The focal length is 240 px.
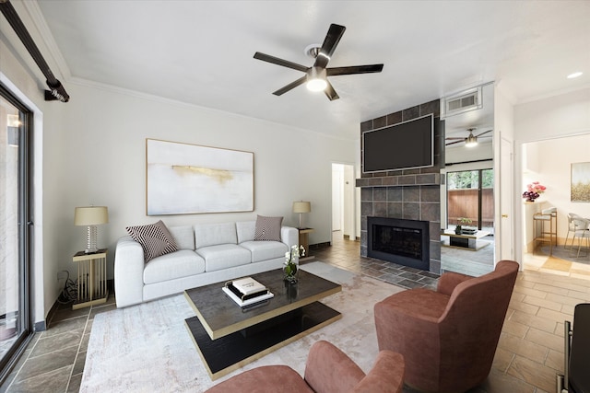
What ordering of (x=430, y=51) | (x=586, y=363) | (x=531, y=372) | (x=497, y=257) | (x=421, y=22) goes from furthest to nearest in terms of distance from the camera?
1. (x=497, y=257)
2. (x=430, y=51)
3. (x=421, y=22)
4. (x=531, y=372)
5. (x=586, y=363)

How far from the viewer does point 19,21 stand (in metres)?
1.58

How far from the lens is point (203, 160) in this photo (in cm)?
420

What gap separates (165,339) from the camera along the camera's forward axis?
2.20m

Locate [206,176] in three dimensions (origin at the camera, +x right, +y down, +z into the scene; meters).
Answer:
(-1.57, -0.36, 4.21)

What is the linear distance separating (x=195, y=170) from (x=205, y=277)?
183 centimetres

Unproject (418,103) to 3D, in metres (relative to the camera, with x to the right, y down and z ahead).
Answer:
(2.13, -1.60, 4.11)

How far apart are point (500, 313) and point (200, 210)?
3.98m

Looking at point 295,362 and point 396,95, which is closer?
point 295,362

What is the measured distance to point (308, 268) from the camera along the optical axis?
431 centimetres

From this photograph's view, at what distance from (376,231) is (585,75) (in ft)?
11.9

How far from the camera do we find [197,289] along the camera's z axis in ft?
7.89

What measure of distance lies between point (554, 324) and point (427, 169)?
2464mm

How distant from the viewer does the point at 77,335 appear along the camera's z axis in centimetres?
225

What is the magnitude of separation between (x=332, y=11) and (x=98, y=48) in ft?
8.03

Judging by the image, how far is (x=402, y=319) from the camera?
154 cm

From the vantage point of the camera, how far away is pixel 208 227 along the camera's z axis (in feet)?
13.0

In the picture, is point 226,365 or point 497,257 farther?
point 497,257

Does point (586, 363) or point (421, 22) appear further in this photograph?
point (421, 22)

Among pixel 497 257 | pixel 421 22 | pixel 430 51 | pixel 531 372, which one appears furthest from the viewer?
pixel 497 257

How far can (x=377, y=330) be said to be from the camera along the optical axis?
1740mm

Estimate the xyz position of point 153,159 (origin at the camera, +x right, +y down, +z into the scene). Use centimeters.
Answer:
(-221, -58, 373)

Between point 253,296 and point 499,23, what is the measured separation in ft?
10.9
